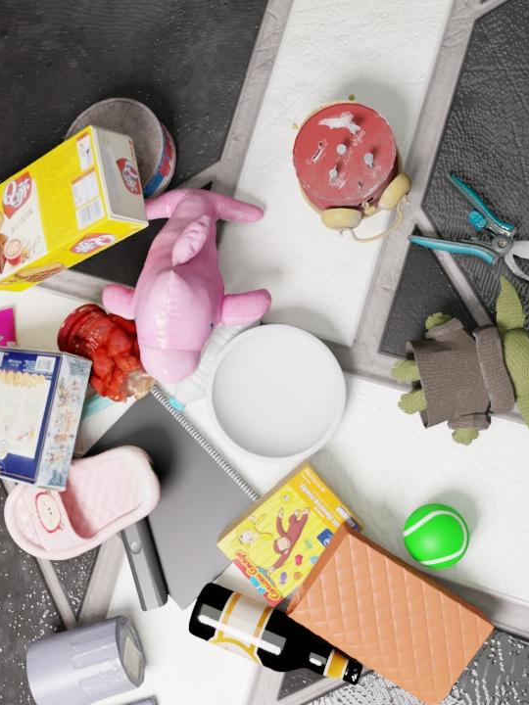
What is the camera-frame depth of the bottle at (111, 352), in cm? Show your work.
Edges: (74, 309), (146, 394)
True size across the line of sight ≈ 12.5 cm
Size in the image = √((146 - 74)² + (394 - 309)²) = 111 px
Focal length ≈ 900 px
Distance = focal length × true size / size in the image = 900 × 12.5 / 111 = 101.4 cm
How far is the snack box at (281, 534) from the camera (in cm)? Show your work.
Edges: (244, 575), (335, 493)
True size across the line of sight ≈ 13.0 cm
Size in the image = √((335 - 244)² + (575 - 493)²) = 122 px
Distance = focal length × true size / size in the image = 900 × 13.0 / 122 = 95.9 cm
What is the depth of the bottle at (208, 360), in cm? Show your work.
Edges: (240, 325), (176, 409)
True size across the line of sight ≈ 11.8 cm
Size in the image = √((240 - 176)² + (409 - 325)²) = 106 px
Distance = focal length × true size / size in the image = 900 × 11.8 / 106 = 100.2 cm
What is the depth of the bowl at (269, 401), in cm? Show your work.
Edges: (208, 390), (346, 390)
True size across the line of sight ≈ 15.0 cm
Size in the image = 346 - 208 = 138 px
Distance = focal length × true size / size in the image = 900 × 15.0 / 138 = 97.8 cm
